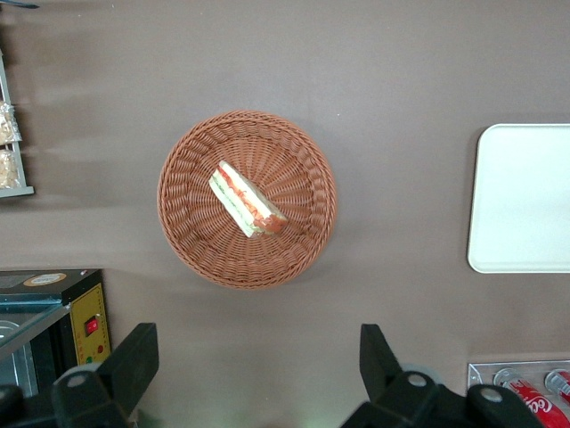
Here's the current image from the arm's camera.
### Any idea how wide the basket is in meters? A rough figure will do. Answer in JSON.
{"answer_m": 0.29}

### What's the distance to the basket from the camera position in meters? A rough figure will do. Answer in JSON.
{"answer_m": 0.59}

